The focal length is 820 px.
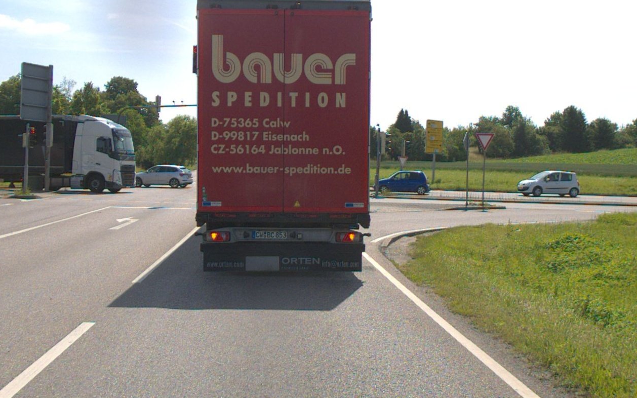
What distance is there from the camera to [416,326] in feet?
27.6

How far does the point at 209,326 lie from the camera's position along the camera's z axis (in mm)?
8219

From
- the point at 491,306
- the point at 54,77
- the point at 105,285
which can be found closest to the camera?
the point at 491,306

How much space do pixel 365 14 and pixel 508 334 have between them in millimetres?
5517

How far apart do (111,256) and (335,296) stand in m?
5.60

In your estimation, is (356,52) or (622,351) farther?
(356,52)

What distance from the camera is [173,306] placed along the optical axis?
9.30 metres

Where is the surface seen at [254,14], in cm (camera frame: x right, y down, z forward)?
(-92, -255, 1175)

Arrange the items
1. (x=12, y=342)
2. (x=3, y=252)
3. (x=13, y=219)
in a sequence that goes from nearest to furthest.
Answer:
(x=12, y=342) → (x=3, y=252) → (x=13, y=219)

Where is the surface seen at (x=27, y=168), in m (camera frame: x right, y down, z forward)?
(-13.69, -1.36, 37.92)

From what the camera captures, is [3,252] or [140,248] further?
[140,248]

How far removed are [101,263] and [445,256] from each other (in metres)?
6.13

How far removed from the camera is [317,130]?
12.0m

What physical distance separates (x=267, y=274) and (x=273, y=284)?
81 centimetres

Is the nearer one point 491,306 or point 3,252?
point 491,306

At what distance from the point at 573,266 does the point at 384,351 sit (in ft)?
31.6

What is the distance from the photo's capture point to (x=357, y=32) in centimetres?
1185

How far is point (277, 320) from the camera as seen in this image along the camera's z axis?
8.53 meters

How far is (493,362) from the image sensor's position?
22.7ft

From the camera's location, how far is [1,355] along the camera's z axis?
670 centimetres

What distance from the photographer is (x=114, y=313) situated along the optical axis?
885cm

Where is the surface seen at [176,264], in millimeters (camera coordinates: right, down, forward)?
(-2329, 1025, 13356)

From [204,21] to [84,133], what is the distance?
33.8 m
